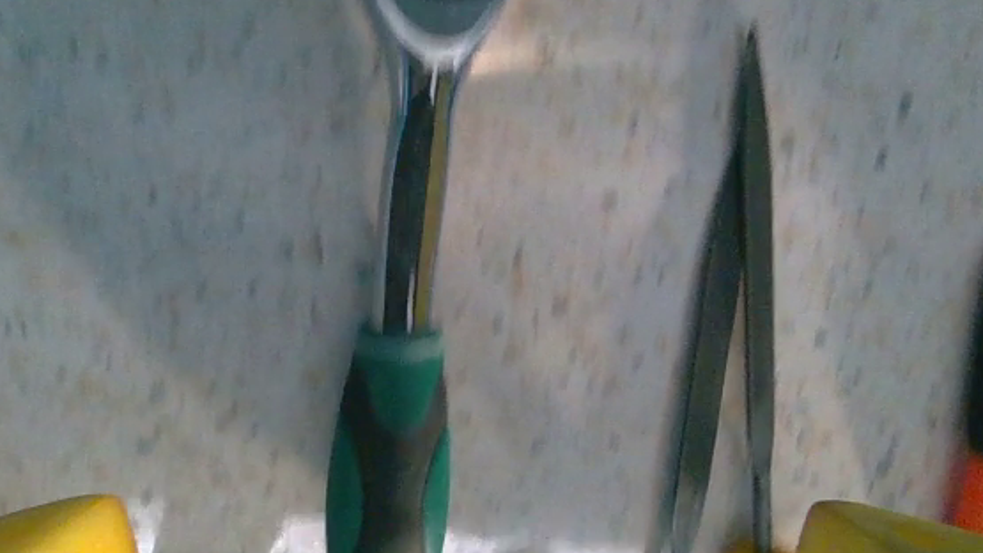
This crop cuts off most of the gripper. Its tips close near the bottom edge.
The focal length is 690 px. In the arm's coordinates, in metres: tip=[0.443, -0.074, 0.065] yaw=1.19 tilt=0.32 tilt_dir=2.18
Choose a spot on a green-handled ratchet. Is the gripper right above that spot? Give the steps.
Green-handled ratchet: pixel (390, 454)
Spot straight below the gripper: (429, 429)
Error right in the image ≈ -0.007 m
Error up in the image ≈ -0.005 m
Image right, in the arm's axes = (cos(yaw), sin(yaw)) = (cos(1.19), sin(1.19)) = (0.372, 0.928)
Image up, in the arm's axes = (-sin(yaw), cos(yaw)) = (-0.928, 0.372)
Move = error right * image right + error up * image up = -0.007 * (0.372, 0.928) + (-0.005) * (-0.928, 0.372) = (0.002, -0.008) m
Target = tip + move = (0.443, -0.074) + (0.002, -0.008) = (0.445, -0.082) m
Distance to move = sqrt(0.002^2 + (-0.008)^2) = 0.008 m
Lined up (within 0.02 m)? 0.008 < 0.02, so yes
